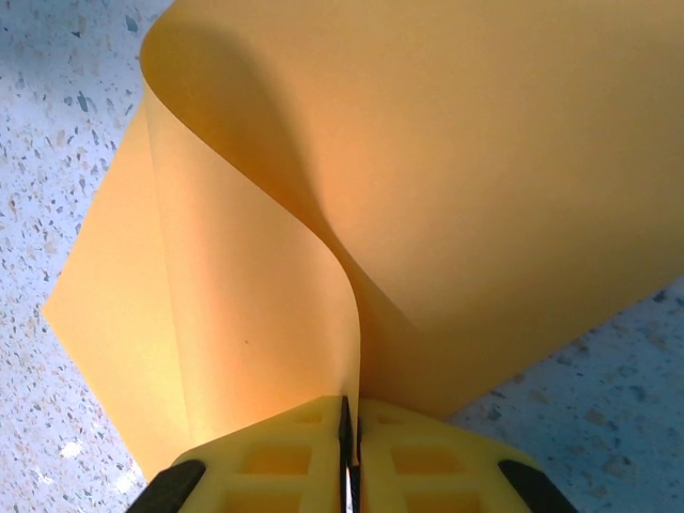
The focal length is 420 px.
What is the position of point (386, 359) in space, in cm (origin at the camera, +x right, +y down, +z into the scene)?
(0.9, 2.0, 8.4)

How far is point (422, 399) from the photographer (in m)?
0.083

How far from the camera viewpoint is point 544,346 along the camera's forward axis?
0.072 metres

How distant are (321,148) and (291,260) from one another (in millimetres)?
23

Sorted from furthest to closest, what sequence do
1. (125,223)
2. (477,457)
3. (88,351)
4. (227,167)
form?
(88,351)
(125,223)
(227,167)
(477,457)

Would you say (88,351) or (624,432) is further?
(88,351)

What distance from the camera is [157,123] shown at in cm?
9.1

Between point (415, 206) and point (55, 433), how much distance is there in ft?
0.543

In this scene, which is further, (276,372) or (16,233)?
(16,233)

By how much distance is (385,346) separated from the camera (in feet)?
0.273

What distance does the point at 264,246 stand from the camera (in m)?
0.087

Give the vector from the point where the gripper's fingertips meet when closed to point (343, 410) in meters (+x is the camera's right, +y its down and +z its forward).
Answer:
(-0.001, -0.006, -0.013)

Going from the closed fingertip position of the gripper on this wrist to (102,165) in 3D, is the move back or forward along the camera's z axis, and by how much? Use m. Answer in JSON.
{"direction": "forward", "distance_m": 0.018}

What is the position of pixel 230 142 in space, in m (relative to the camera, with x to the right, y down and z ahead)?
(-0.023, -0.024, 0.085)

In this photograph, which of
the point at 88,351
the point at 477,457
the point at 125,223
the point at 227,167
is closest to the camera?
the point at 477,457

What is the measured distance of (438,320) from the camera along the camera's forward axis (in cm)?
7.8

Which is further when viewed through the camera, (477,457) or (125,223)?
(125,223)

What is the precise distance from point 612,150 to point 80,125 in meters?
0.123

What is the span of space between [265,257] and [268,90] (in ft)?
0.107

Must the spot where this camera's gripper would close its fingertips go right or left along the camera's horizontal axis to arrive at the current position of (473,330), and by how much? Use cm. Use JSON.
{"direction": "right", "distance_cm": 2.2}

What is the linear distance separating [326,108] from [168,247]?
0.051 meters

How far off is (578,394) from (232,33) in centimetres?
9.1

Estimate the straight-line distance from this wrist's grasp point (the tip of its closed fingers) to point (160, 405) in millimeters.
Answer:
63

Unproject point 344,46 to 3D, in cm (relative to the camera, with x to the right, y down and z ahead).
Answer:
(0.0, -3.7, 7.2)

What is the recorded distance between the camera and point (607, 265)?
65mm

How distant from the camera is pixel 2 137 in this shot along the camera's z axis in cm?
12.8

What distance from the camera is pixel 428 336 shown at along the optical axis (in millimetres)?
79
